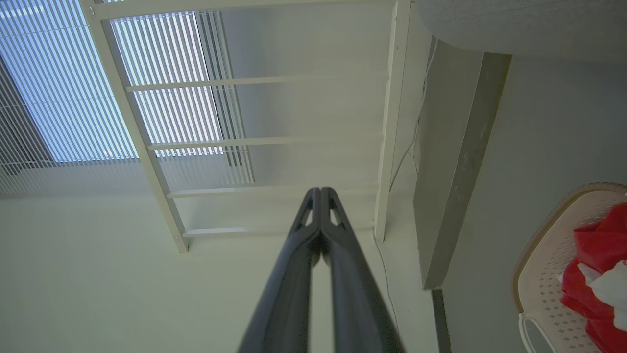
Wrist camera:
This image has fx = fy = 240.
Depth reading at the surface at (474,284)? Round it. 75 centimeters.
Tell me the distance between the camera and the surface at (497,277). Round it. Roughly 65 centimeters from the viewpoint.
How far from the camera would you say the surface at (103,175) is? Round it. Estimated at 116 centimeters.
Please verify whether the lens is less than 60 centimeters from the surface at (126,212). Reply YES or NO. NO
What's the z-distance of the surface at (488,116) from the camera? Round it. 63 centimeters, roughly.
In three-dimensional space, how far apart are the surface at (474,284) and the surface at (497,277)? Round it. Just about 12 centimeters.
